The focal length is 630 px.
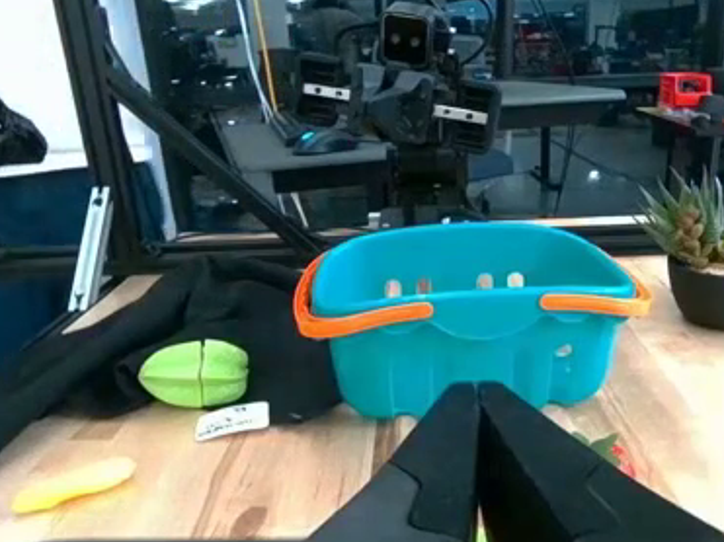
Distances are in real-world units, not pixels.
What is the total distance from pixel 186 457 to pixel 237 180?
0.40m

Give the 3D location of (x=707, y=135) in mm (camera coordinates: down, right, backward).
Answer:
(-532, 1351, -2380)

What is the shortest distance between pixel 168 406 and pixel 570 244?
0.34 meters

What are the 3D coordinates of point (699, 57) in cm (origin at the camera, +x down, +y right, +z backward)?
(-120.2, 189.6, -343.5)

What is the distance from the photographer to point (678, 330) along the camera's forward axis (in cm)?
53.5

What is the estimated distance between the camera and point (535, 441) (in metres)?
0.08

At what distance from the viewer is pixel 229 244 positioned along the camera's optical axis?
0.82 m

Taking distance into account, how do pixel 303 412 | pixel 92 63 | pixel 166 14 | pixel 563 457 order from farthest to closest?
1. pixel 166 14
2. pixel 92 63
3. pixel 303 412
4. pixel 563 457

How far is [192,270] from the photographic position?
2.076 feet

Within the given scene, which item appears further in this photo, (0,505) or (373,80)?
(373,80)

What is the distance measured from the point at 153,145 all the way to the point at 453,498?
0.88 metres

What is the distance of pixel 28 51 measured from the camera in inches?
56.79

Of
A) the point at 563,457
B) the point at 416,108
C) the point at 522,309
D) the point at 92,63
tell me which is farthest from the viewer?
the point at 92,63

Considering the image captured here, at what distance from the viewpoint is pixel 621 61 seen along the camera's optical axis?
3.46m

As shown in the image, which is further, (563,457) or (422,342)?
(422,342)

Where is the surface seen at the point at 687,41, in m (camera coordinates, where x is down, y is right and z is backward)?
(-1.283, 1.820, -3.426)

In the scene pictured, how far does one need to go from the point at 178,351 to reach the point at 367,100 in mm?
270

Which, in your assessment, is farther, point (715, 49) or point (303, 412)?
point (715, 49)

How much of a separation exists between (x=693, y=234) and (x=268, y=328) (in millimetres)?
377

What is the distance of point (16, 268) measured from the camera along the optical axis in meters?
0.81

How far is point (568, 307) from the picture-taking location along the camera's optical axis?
1.235ft

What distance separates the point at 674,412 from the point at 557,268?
15.1 cm

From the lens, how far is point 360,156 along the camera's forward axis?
1.17 meters
